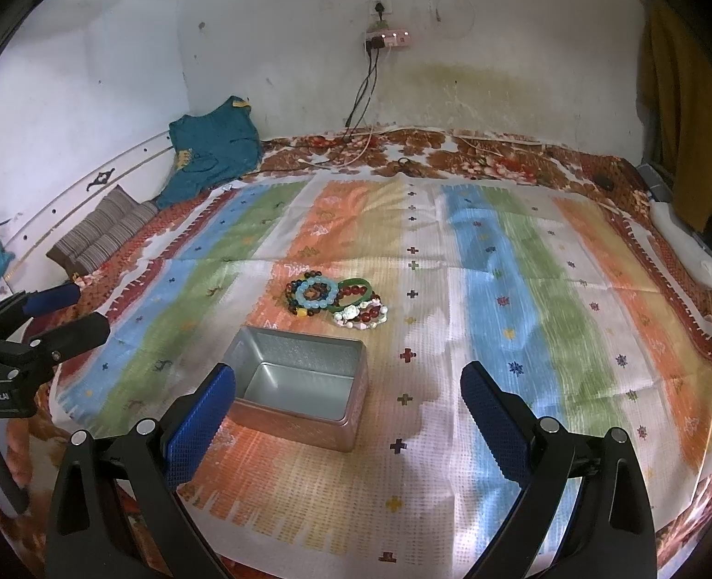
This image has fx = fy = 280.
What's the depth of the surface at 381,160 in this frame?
853 millimeters
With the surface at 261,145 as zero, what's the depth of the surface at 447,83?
-227 millimeters
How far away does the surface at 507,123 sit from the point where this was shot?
836 millimeters
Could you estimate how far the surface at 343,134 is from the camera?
1008 millimeters
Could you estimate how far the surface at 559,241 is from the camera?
490 millimeters
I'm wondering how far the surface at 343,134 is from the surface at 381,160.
282 millimeters
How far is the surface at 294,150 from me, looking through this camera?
971 millimeters
